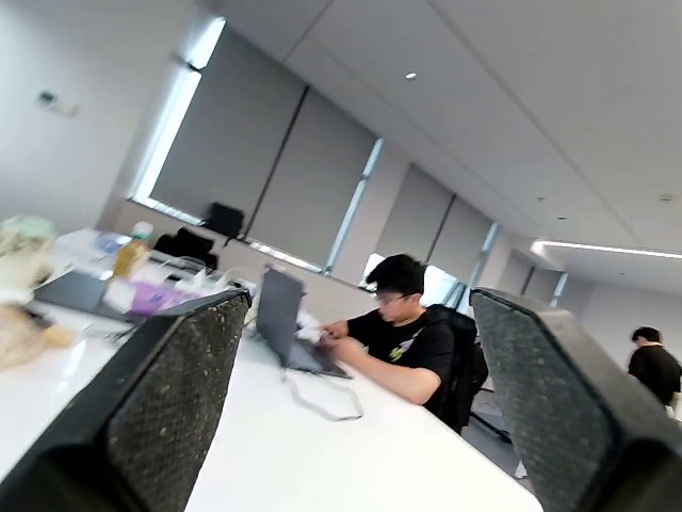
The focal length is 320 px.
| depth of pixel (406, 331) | 125.9 cm |
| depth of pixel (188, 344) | 6.7 cm |
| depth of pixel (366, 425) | 72.4 cm |
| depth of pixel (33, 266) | 65.8 cm |
